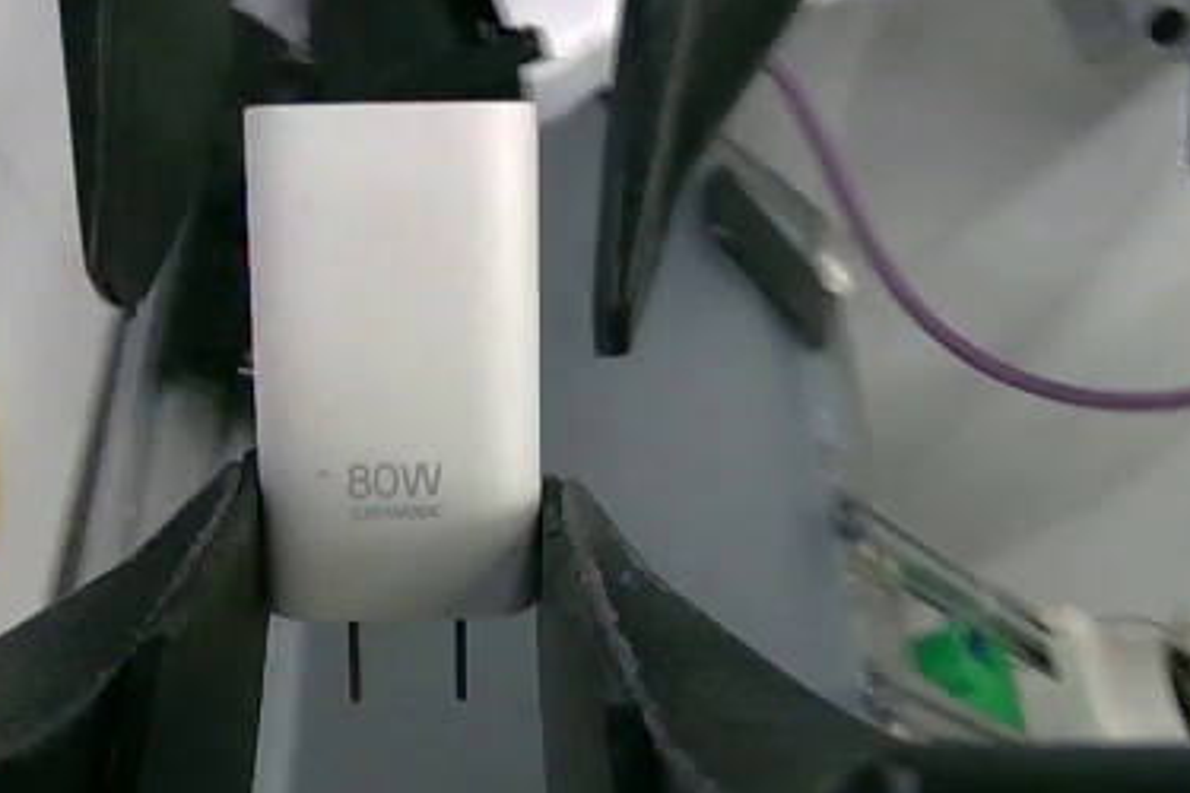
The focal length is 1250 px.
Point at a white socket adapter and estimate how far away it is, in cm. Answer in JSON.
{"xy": [391, 214], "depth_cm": 12.9}
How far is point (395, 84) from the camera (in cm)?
42.4
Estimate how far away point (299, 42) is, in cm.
57.9
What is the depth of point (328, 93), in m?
0.449
